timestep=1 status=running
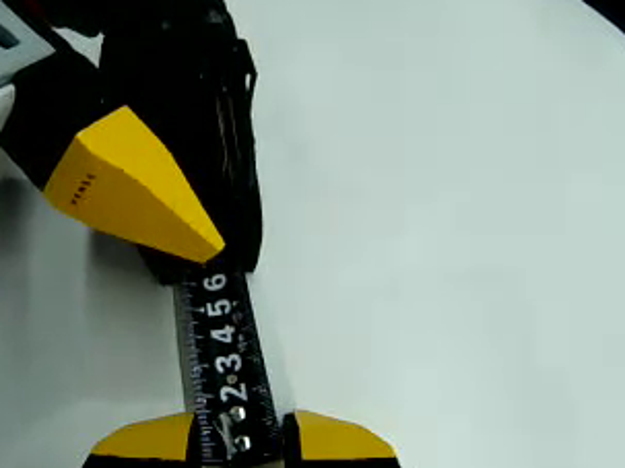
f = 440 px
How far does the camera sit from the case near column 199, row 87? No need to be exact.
133 millimetres.
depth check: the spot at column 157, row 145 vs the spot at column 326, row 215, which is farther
The spot at column 326, row 215.
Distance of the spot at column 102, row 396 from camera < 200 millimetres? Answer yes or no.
Yes.
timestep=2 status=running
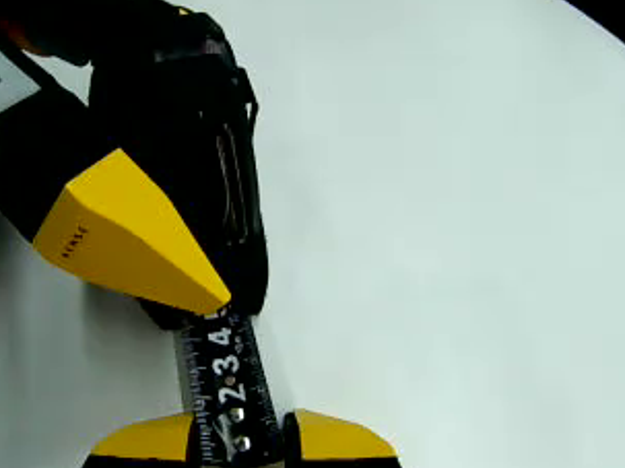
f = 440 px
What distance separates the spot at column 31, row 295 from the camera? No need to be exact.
146 millimetres.
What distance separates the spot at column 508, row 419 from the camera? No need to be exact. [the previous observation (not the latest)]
130 millimetres.
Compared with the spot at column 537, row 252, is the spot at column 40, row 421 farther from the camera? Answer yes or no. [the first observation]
No.
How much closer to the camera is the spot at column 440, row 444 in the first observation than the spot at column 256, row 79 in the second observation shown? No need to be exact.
104 millimetres.
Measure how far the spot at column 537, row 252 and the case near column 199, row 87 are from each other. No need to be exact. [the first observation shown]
147 millimetres.
